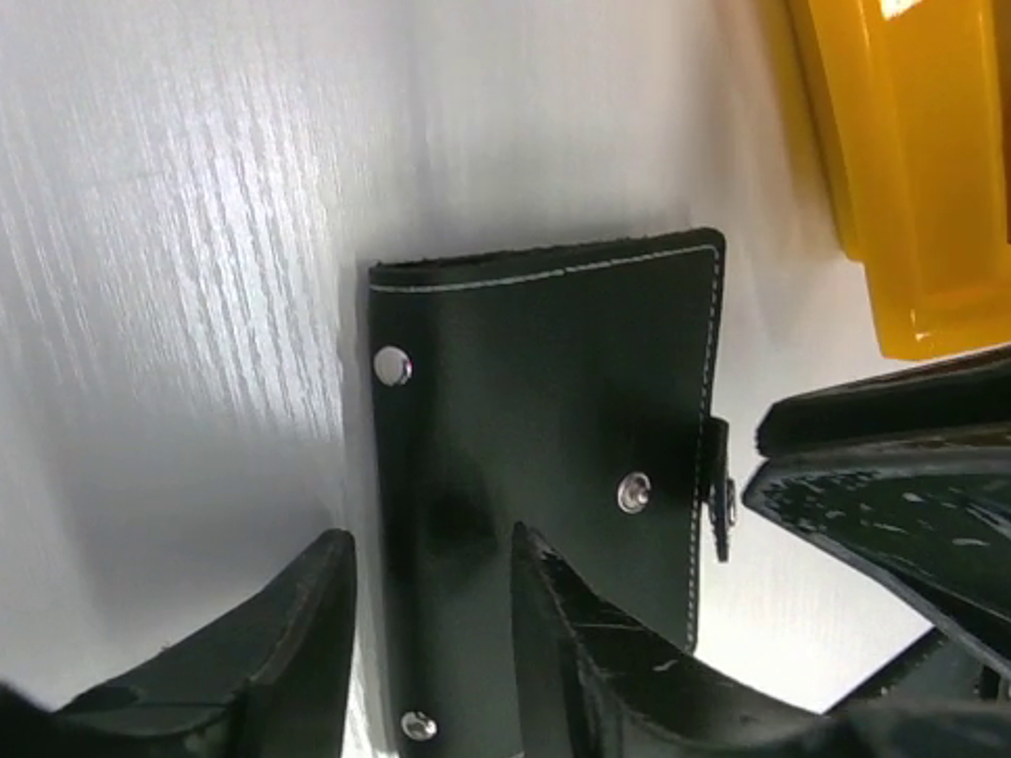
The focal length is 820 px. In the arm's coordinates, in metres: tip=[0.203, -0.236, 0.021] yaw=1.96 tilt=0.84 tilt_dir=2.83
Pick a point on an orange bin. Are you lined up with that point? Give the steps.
Orange bin: at (941, 46)
Going straight down, the gripper lands at: (427, 547)
Error right in the picture ≈ 0.097 m
Error up in the picture ≈ 0.089 m
Picture right, in the arm's axes = (cos(yaw), sin(yaw)) = (cos(1.96), sin(1.96)) = (-0.379, 0.925)
Picture up, in the arm's axes = (-sin(yaw), cos(yaw)) = (-0.925, -0.379)
Move = error right × picture right + error up × picture up = 0.097 × (-0.379, 0.925) + 0.089 × (-0.925, -0.379) = (-0.119, 0.056) m
New position = tip + move = (0.203, -0.236) + (-0.119, 0.056) = (0.084, -0.180) m
Length of the move = √((-0.119)² + 0.056²) = 0.132 m
Lined up (within 0.02 m)? 0.132 ≥ 0.02, so no
